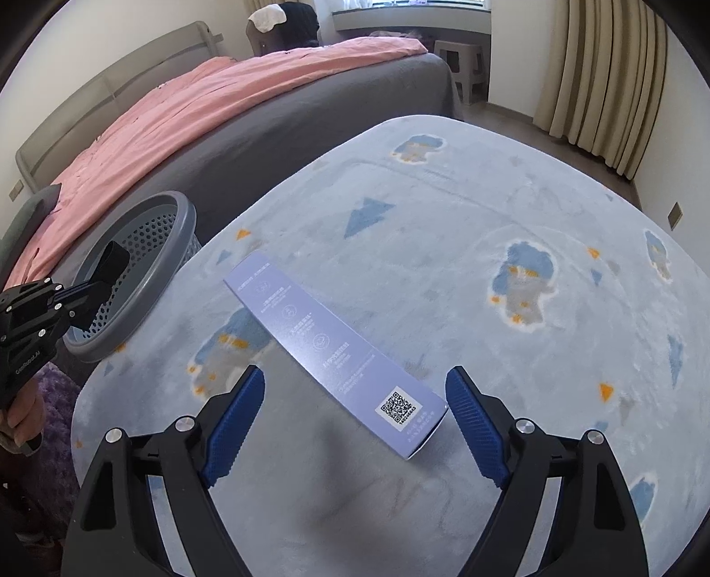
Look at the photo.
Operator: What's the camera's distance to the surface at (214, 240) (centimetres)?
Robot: 25.6 cm
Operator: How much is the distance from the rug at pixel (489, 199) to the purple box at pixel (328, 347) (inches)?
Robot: 8.5 in
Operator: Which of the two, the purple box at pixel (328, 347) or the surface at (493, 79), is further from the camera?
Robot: The surface at (493, 79)
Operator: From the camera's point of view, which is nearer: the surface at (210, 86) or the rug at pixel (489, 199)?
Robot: The rug at pixel (489, 199)
